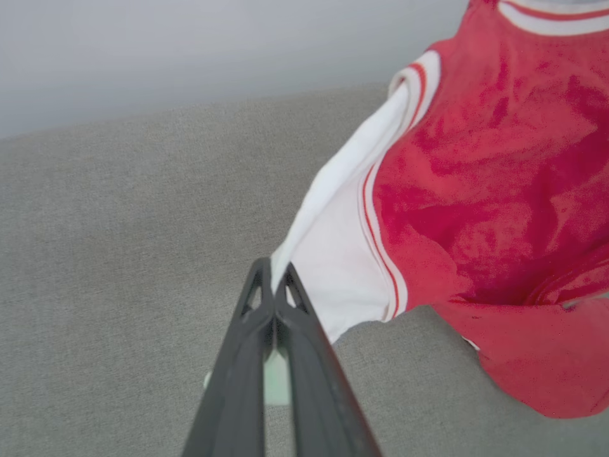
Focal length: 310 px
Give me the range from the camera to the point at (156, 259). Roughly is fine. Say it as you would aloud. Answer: Twelve inches
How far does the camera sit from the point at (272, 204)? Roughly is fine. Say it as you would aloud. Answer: Thirteen inches
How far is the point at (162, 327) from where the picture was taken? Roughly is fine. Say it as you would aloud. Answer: Eleven inches
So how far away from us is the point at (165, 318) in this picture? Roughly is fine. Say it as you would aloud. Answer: Eleven inches
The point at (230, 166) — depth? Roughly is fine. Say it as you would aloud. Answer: Thirteen inches
